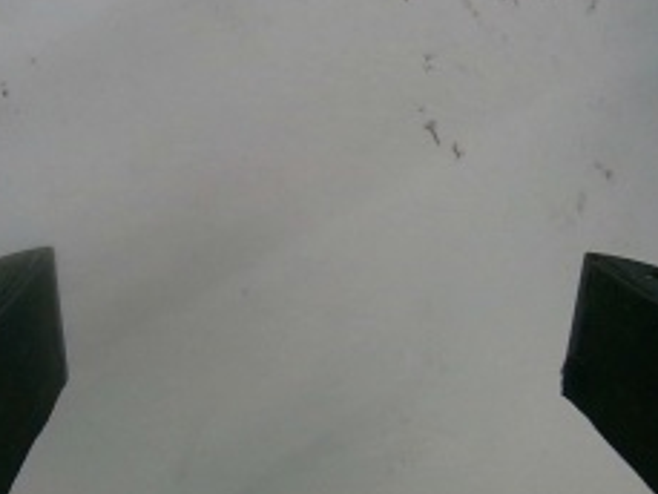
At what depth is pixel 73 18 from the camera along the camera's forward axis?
162 mm

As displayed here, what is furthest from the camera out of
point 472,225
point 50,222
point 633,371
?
point 472,225

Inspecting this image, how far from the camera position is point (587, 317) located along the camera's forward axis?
0.09 m

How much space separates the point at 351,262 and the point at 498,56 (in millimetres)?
78

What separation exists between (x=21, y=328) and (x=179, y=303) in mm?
97

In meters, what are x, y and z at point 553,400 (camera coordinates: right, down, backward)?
(0.072, 0.050, -0.214)

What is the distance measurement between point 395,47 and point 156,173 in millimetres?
80

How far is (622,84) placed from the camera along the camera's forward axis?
0.21 m

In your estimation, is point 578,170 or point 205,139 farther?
point 578,170

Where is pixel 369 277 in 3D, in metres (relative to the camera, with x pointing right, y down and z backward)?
(0.011, 0.009, -0.193)

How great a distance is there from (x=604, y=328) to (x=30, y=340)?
79 mm

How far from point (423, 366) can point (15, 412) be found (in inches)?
5.56

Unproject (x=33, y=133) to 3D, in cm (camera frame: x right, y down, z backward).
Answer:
(-8.1, -3.1, -16.2)

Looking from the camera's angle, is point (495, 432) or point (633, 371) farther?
point (495, 432)

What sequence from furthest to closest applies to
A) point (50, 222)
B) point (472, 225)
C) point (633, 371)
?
point (472, 225) → point (50, 222) → point (633, 371)

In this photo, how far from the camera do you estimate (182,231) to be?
175mm

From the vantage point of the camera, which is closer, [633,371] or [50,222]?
[633,371]

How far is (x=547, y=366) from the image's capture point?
21.3 centimetres

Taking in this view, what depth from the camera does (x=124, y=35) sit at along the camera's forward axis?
0.546 ft

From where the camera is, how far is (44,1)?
160 millimetres

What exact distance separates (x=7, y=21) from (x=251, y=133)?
7.3 cm

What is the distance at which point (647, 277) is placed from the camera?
0.09 meters

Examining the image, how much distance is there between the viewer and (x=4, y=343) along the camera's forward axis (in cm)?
7.5
